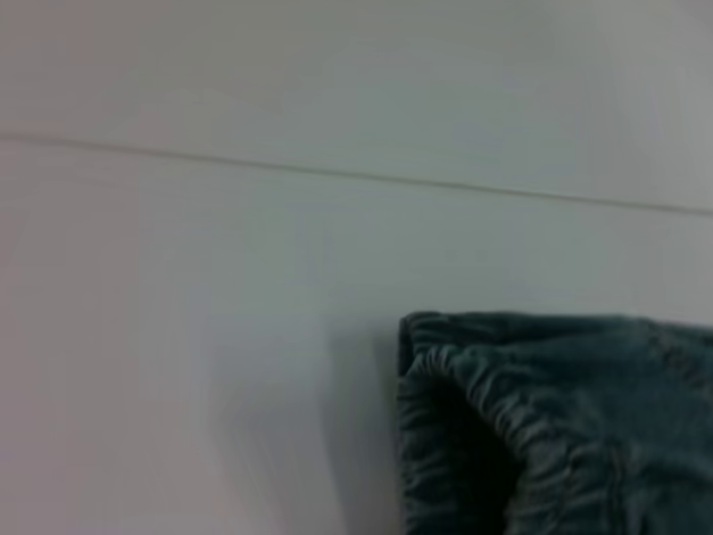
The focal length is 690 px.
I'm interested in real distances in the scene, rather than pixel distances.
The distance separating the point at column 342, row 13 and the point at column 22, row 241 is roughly 30.1 centimetres.
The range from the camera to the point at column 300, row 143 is 36.6 centimetres.
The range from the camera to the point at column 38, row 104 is 32.5 centimetres.
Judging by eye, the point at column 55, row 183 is 29.3 centimetres from the camera.
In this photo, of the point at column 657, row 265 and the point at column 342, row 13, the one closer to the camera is the point at column 657, row 265.
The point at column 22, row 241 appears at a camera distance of 26.8 centimetres.
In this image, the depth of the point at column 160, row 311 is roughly 26.6 centimetres.
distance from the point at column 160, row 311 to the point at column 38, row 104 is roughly 13.2 centimetres
